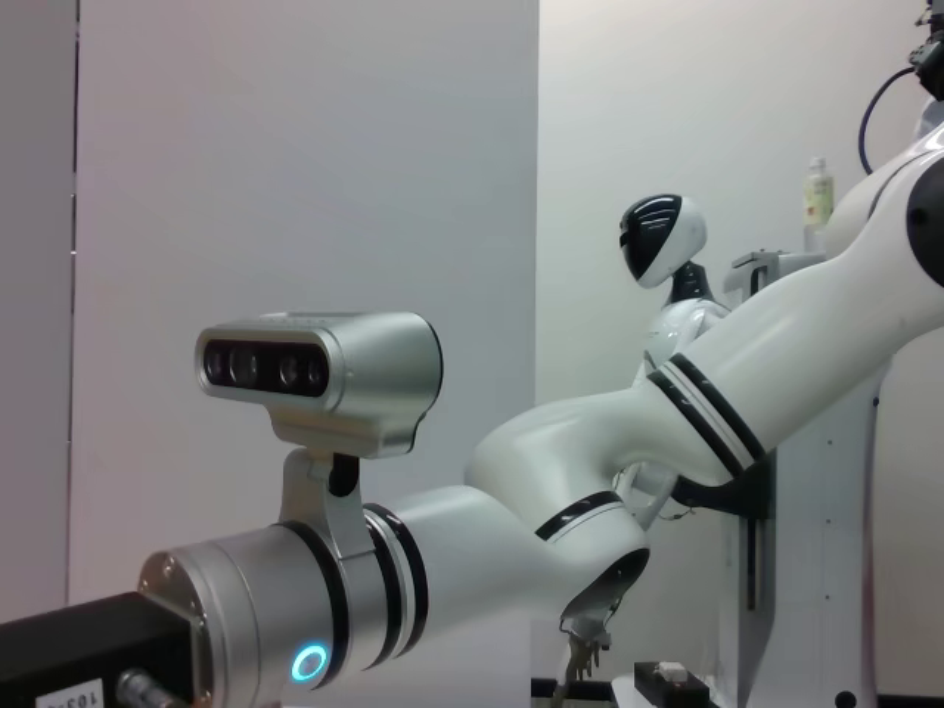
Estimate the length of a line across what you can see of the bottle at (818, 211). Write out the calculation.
Physical span ≈ 20.6 cm
Edges: (818, 158), (818, 251)
Span in the image = 251 - 158 = 93 px
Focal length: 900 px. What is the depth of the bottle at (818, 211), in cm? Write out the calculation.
Depth = focal length * physical span / span in the image = 900 * 20.6 / 93 = 199.4 cm
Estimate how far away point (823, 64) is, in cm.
252.9
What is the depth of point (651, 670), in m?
2.111
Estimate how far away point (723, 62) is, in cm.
253.5
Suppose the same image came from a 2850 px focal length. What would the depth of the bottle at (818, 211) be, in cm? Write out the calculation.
Depth = focal length * physical span / span in the image = 2850 * 20.6 / 93 = 631.3 cm
